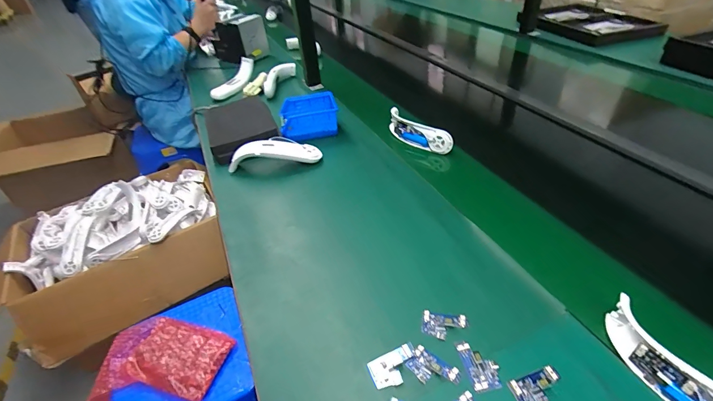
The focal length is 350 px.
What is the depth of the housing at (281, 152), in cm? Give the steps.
Opposite edges: (229, 165), (323, 155)
Real size ≈ 20.6 cm
Size in the image = sqrt((323 - 229)^2 + (165 - 155)^2) = 95 px
Depth = focal length * real size / size in the image = 350 * 20.6 / 95 = 75.9 cm
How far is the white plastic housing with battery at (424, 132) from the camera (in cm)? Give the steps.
Opposite edges: (390, 120), (452, 149)
Real size ≈ 15.7 cm
Size in the image = sqrt((452 - 390)^2 + (149 - 120)^2) = 68 px
Depth = focal length * real size / size in the image = 350 * 15.7 / 68 = 80.8 cm
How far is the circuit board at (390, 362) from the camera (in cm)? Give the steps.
Opposite edges: (369, 374), (414, 351)
Real size ≈ 5.9 cm
Size in the image = sqrt((414 - 369)^2 + (374 - 351)^2) = 51 px
Depth = focal length * real size / size in the image = 350 * 5.9 / 51 = 40.5 cm
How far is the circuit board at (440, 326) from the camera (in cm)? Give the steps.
Opposite edges: (421, 319), (467, 325)
Real size ≈ 5.9 cm
Size in the image = sqrt((467 - 421)^2 + (325 - 319)^2) = 46 px
Depth = focal length * real size / size in the image = 350 * 5.9 / 46 = 44.9 cm
